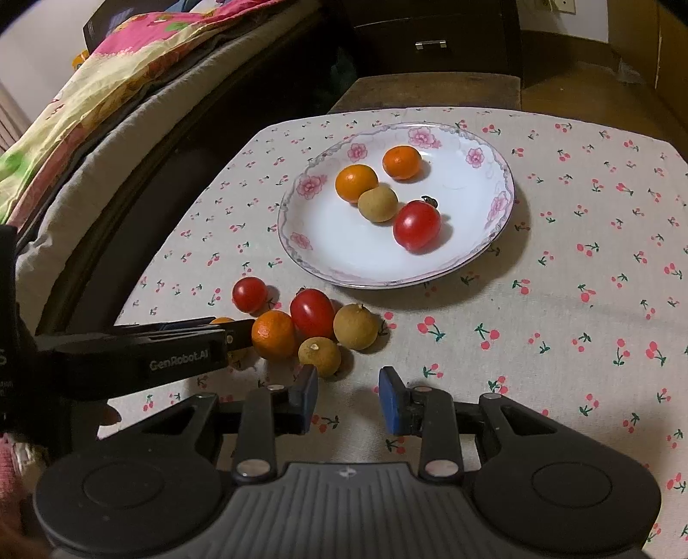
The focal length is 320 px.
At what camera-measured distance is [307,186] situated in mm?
281

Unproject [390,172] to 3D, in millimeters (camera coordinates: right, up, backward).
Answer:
(39, 111, -264)

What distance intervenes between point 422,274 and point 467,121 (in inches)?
8.58

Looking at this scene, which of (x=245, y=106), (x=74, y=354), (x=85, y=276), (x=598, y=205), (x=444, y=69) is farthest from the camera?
(x=444, y=69)

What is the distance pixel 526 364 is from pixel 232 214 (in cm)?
32.3

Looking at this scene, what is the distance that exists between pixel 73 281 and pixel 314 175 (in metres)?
0.319

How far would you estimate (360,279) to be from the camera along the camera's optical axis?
0.214 metres

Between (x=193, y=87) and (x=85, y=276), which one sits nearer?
(x=85, y=276)

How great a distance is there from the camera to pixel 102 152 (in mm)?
289

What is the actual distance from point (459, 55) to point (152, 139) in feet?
2.909

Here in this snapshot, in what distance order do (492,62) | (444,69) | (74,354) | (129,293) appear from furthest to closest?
(444,69) → (492,62) → (129,293) → (74,354)

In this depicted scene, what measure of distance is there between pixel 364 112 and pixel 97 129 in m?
0.377

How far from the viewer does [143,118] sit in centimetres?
33.0

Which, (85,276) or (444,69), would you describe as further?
(444,69)

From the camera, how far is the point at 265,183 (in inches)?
13.91

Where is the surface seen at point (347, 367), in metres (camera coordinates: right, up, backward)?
(0.001, -0.045, -0.209)

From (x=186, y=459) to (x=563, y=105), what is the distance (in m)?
1.105

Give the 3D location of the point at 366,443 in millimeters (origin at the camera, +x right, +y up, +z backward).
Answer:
(12, -87, -180)

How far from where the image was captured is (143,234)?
1.207ft

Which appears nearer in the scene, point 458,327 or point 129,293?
point 458,327

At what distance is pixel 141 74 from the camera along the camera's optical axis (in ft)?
1.061

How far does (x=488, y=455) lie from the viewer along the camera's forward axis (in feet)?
0.229

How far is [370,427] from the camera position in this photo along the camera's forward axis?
0.185 m
